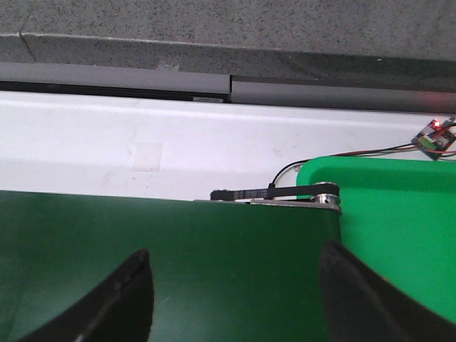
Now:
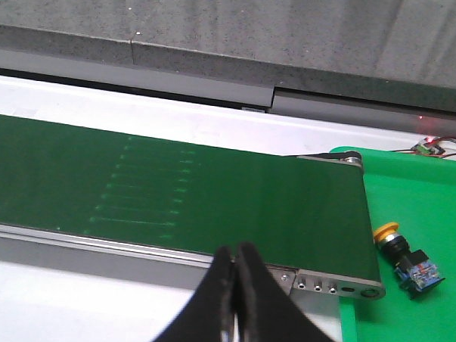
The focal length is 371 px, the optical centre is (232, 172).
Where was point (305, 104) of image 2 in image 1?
[273, 88]
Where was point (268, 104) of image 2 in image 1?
[227, 91]
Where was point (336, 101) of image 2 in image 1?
[314, 82]
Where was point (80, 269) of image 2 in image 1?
out of view
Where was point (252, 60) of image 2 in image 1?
[191, 45]
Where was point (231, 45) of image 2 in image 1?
[161, 21]
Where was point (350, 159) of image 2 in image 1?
[324, 196]
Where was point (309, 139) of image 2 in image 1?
[280, 140]
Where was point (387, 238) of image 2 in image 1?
hidden
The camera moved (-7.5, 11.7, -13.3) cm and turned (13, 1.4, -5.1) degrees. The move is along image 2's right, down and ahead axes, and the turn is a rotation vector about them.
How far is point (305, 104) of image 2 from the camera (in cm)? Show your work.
In image 1: (273, 88)
Lens distortion: small
Corrected for the turn = (273, 88) rotated by (-13, -1.4, 5.1) degrees = (266, 177)
Parallax in y = 177 - 104 = 73 px
Pixels from centre = 177 - 172 = 5 px
Depth = (focal length * move down - pixels from centre * move ahead) / parallax = (371 * 11.7 - 5 * (-13.3)) / 73 = (4340.7 - (-66.5)) / 73 = 4407.2 / 73 = 60.4 cm
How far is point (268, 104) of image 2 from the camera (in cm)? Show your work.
In image 1: (227, 91)
Lens distortion: small
Corrected for the turn = (227, 91) rotated by (-13, -1.4, 5.1) degrees = (221, 176)
Parallax in y = 176 - 104 = 72 px
Pixels from centre = 176 - 172 = 4 px
Depth = (focal length * move down - pixels from centre * move ahead) / parallax = (371 * 11.7 - 4 * (-13.3)) / 72 = (4340.7 - (-53.2)) / 72 = 4393.9 / 72 = 61.0 cm
